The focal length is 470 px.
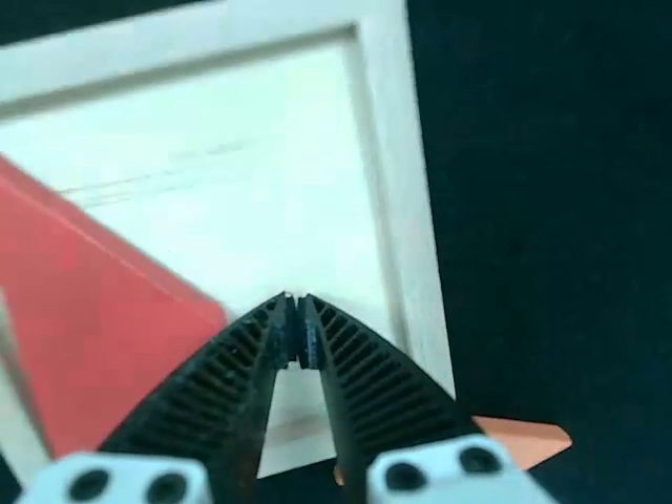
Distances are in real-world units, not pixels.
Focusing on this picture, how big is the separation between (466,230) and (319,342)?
0.050 meters

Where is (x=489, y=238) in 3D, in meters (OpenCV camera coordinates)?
(0.039, -0.004, 0.129)

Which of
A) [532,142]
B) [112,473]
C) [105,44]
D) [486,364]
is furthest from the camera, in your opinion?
[486,364]

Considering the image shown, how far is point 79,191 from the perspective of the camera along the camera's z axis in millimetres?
109

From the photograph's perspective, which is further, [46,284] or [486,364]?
[486,364]

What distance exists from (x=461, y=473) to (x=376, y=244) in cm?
6.3

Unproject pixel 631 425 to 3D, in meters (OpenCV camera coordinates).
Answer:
(0.098, 0.060, 0.163)

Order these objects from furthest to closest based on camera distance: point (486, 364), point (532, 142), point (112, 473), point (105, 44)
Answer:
point (486, 364) → point (532, 142) → point (105, 44) → point (112, 473)

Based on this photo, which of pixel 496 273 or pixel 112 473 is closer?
pixel 112 473

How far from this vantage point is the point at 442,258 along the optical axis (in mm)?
129

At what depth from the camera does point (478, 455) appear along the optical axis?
0.079 m

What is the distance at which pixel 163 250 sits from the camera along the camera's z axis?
11.7 centimetres

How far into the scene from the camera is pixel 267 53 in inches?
4.08

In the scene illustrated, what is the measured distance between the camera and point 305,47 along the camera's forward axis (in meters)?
0.104

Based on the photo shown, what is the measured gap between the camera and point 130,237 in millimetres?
115

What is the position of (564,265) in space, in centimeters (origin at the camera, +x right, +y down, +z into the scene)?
(6.2, 0.4, 13.5)

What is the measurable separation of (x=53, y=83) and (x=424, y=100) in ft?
0.264

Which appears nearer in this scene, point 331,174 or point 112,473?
point 112,473

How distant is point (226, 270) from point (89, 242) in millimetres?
31

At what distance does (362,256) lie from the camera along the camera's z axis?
12.5cm

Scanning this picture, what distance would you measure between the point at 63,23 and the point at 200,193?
43 mm

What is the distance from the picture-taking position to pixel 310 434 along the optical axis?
0.467 feet

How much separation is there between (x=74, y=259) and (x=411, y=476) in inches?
3.46
